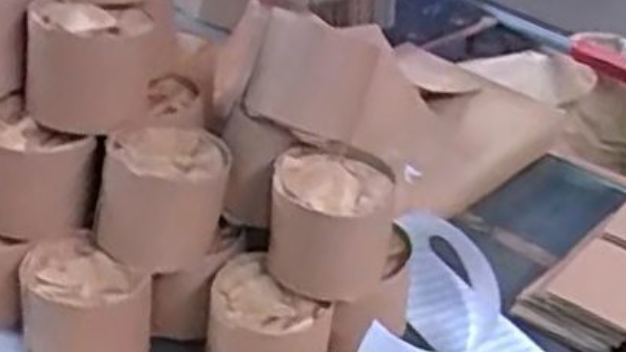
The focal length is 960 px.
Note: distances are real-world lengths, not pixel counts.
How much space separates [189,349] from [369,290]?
0.528 ft

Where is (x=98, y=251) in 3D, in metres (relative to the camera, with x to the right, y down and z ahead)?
(-0.163, 0.058, 0.740)

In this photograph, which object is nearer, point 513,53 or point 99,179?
point 99,179

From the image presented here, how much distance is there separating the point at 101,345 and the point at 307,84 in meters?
0.321

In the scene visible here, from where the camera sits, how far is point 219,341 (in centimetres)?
70.8

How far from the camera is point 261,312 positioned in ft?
2.376

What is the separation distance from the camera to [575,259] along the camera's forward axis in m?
0.848

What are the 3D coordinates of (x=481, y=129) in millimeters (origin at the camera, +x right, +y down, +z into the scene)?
(179, -50, 1010)

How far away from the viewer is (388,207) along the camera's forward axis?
709 mm

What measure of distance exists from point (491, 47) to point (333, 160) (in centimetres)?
88.2

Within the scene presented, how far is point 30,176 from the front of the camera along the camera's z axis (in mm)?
752

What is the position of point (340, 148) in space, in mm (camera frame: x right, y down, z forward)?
(21, -21, 734)

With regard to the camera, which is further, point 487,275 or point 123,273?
point 487,275

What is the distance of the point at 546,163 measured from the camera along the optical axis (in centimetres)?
110.1

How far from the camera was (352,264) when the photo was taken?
0.695m

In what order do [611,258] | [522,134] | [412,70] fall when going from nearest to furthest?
[611,258] → [522,134] → [412,70]

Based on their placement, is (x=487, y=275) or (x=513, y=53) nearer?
(x=487, y=275)

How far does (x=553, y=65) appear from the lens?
4.728 feet

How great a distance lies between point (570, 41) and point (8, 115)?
88.7 cm

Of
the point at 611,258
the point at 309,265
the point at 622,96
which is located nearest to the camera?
the point at 309,265

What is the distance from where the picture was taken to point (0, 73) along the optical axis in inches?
29.39

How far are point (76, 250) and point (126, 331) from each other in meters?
0.073

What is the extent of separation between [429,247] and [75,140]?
1.098 feet
